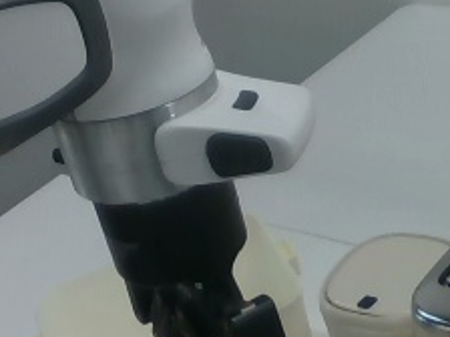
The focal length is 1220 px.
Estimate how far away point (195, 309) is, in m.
0.668
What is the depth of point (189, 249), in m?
0.637
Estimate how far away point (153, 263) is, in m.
0.639
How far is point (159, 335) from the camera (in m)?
0.743
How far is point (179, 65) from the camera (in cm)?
59.8
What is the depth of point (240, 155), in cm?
60.4
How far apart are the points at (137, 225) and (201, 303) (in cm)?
5.8
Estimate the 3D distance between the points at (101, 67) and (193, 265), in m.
0.127
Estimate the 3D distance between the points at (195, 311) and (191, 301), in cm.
0.6
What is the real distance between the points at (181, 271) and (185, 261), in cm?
0.6
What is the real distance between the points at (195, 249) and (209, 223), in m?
0.016
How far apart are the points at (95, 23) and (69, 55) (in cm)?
2.2
